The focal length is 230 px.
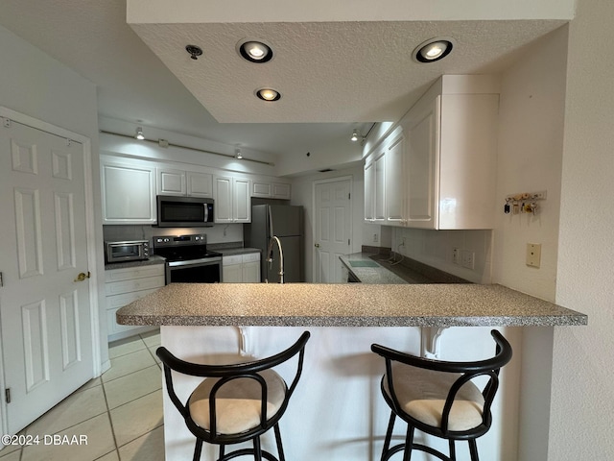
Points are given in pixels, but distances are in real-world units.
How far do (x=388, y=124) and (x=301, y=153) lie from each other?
6.55 ft

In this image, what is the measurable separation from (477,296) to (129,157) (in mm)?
3669

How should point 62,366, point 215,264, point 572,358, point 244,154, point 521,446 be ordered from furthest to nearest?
point 244,154 > point 215,264 > point 62,366 > point 521,446 > point 572,358

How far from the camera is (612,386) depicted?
914mm

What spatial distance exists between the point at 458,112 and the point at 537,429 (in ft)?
5.08

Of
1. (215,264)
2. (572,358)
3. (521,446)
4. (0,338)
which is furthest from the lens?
(215,264)

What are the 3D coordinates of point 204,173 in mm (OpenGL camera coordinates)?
(-1537, 859, -3514)

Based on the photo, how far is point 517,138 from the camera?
1131 mm

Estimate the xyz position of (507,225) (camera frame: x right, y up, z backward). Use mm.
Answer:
(1019, 27, -1185)

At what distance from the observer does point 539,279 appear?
1033 mm

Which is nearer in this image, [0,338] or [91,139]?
[0,338]

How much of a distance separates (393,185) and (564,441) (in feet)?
5.36

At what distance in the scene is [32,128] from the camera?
63.1 inches

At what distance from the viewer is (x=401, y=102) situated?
1497 mm

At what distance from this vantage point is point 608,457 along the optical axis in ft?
3.03

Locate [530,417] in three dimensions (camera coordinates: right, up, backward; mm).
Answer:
(1041, -871, -1090)

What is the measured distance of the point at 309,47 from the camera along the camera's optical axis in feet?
3.28

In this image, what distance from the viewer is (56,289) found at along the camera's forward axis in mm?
1764

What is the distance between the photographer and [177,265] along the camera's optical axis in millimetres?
2941

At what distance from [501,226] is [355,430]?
4.20ft

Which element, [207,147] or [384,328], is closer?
[384,328]

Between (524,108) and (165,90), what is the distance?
264 centimetres

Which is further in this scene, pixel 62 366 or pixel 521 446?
pixel 62 366
